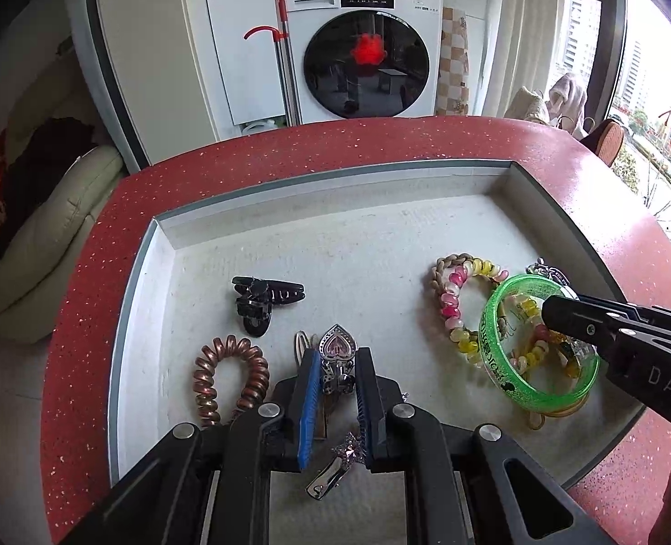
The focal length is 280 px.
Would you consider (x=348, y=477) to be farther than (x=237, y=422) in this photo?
Yes

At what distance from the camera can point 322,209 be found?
19.7 cm

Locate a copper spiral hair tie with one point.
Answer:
(226, 374)

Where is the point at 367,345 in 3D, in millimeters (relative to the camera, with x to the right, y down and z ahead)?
(16, 37, 137)

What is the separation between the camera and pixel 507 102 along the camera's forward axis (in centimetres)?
81.8

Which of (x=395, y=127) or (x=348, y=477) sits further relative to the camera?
(x=395, y=127)

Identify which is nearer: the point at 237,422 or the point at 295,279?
the point at 237,422

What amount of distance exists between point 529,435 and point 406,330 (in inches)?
3.53

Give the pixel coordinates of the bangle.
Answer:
(517, 337)

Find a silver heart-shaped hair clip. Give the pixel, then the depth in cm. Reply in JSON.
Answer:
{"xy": [337, 351], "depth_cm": 12.9}

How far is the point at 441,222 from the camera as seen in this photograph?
19.0cm

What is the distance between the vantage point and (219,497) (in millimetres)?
44

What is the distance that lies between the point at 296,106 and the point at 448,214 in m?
0.80

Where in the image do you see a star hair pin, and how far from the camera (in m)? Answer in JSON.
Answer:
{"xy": [335, 464], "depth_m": 0.098}

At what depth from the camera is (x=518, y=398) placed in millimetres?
93

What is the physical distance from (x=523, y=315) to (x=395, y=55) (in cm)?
110.9

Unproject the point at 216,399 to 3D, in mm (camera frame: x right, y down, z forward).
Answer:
(-61, 64, 123)

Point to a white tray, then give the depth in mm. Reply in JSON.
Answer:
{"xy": [162, 265], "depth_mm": 171}

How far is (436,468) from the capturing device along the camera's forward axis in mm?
53

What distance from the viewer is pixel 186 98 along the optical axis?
2.000 feet

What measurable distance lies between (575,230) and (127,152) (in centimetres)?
108.1

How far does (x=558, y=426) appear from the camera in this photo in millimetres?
97
